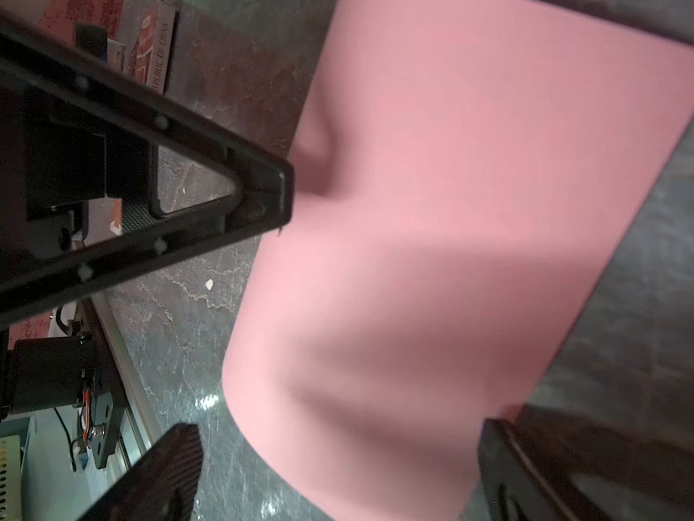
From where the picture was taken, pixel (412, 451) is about 11.5 cm away.
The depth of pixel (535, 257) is 9.4 cm.
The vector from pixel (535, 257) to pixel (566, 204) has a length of 1.4 cm.
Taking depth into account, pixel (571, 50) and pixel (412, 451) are 11.3 cm apart.
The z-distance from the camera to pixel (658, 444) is 8.0 cm.
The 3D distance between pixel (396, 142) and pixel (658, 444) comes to 9.0 cm.
